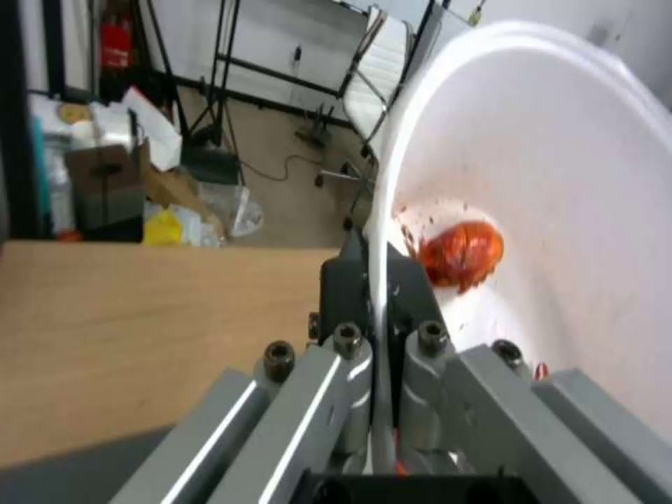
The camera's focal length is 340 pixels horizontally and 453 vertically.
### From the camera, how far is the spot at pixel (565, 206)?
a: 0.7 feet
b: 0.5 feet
a

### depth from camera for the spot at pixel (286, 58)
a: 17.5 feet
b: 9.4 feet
b

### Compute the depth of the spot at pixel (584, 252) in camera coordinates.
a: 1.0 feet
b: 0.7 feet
b

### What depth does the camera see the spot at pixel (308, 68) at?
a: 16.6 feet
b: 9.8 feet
b

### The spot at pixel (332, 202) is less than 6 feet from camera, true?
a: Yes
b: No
b

